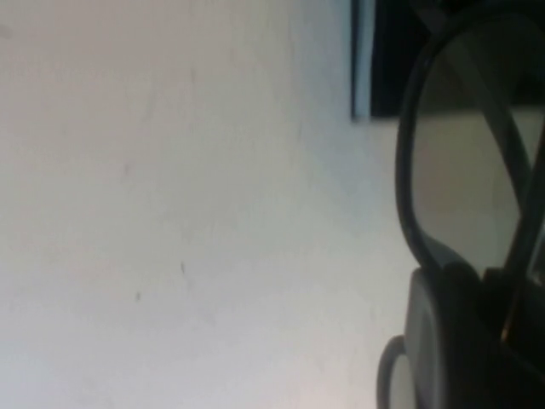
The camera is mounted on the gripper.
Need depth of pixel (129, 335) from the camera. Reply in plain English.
24.2 cm from the camera.
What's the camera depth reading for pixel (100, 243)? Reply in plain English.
Somewhere near 23.1 cm.
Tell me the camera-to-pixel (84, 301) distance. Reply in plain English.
Around 23.7 cm.
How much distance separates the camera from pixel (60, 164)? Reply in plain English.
Estimated at 22.3 cm.
